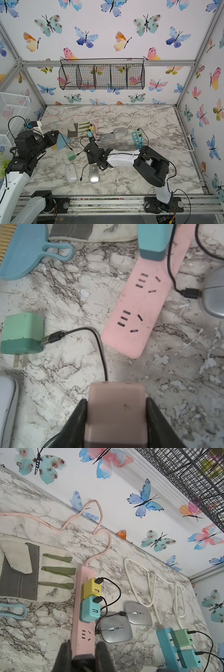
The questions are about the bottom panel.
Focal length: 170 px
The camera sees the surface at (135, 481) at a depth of 21.5 inches.
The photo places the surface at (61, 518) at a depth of 19.3 inches.
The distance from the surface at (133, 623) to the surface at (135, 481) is 15.9 inches.
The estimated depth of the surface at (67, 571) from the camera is 16.0 inches.
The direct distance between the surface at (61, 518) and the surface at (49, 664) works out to 14.2 inches.
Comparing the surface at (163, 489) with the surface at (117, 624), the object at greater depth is the surface at (163, 489).
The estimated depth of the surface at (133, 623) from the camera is 19.6 inches.
